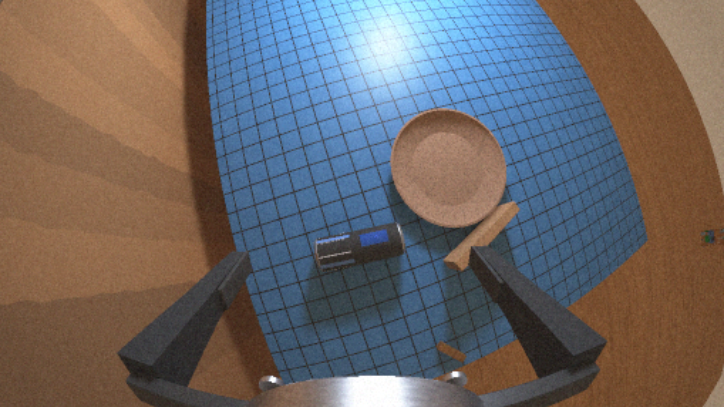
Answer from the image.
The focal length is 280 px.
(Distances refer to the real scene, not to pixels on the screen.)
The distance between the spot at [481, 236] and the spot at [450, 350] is 20.2 centimetres.
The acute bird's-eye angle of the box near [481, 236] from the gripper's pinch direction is 39°.
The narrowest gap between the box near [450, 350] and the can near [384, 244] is 17.1 centimetres.
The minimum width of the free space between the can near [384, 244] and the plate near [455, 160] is 3.2 centimetres.
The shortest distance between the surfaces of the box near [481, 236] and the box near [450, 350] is 12.9 centimetres.
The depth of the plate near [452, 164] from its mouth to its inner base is 2.1 centimetres.
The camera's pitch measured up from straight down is 9°.
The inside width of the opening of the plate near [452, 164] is 20.6 centimetres.
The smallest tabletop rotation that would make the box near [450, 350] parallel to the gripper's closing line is 35°.
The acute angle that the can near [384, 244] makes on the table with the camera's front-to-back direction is 74°.
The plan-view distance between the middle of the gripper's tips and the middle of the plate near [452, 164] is 21.0 centimetres.
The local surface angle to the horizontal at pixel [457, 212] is 25°.
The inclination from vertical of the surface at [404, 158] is 64°.
